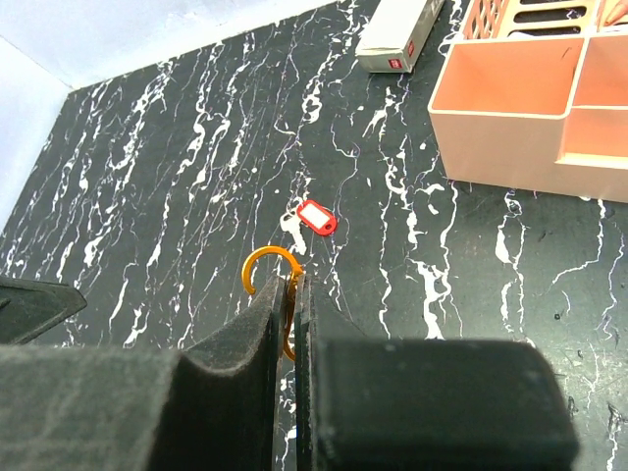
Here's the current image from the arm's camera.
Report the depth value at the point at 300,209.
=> 38.5 centimetres
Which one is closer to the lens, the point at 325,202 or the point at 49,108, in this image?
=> The point at 325,202
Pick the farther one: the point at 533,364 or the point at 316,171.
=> The point at 316,171
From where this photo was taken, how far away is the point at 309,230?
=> 37.5 centimetres
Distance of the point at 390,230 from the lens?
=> 33.8 centimetres
